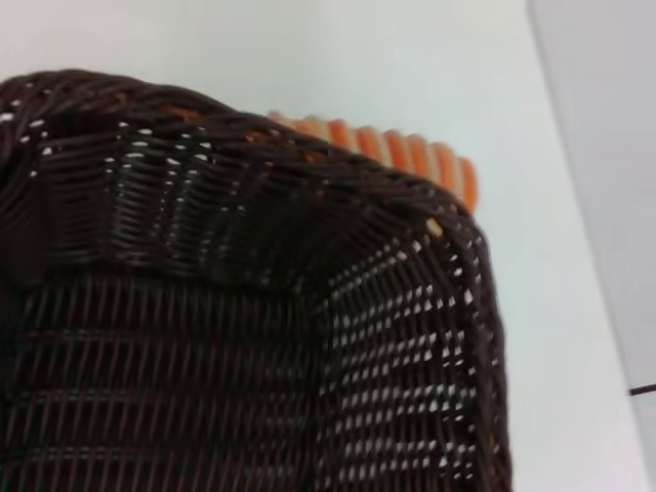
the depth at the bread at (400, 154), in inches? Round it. roughly 14 inches
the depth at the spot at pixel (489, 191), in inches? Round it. roughly 17 inches
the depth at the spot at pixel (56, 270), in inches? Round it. roughly 12 inches
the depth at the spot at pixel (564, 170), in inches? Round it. roughly 18 inches
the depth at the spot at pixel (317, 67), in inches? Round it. roughly 17 inches
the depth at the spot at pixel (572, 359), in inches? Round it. roughly 16 inches
